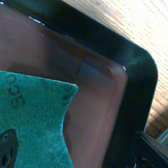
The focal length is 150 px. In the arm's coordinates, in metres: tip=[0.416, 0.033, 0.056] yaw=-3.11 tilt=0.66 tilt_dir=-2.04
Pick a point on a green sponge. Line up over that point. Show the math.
Green sponge: pixel (31, 116)
Where the gripper would land: (57, 127)
Error right in the image ≈ -0.023 m
Error up in the image ≈ 0.011 m
Image right, in the arm's axes = (cos(yaw), sin(yaw)) = (cos(-3.11), sin(-3.11)) = (-1.000, -0.032)
Image up, in the arm's axes = (-sin(yaw), cos(yaw)) = (0.032, -1.000)
Move = error right × image right + error up × image up = -0.023 × (-1.000, -0.032) + 0.011 × (0.032, -1.000) = (0.023, -0.010) m
Goal = tip + move = (0.416, 0.033) + (0.023, -0.010) = (0.439, 0.023) m
Length of the move = √(0.023² + (-0.010)²) = 0.025 m
Already lined up (within 0.02 m)? 0.025 ≥ 0.02, so no
